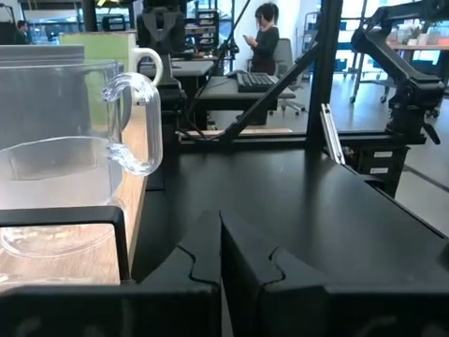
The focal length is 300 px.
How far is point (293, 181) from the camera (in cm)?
55.4
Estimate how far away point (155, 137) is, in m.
0.132
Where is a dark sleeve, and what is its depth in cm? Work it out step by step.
Location: (268, 41)
Opposite edges: (260, 54), (276, 28)
Size in the image = sqrt((276 - 260)^2 + (54 - 28)^2) = 31 px
Physical size: about 34.9 cm
Depth = focal length * physical size / size in the image = 300 * 34.9 / 31 = 337.7 cm
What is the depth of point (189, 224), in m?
0.433
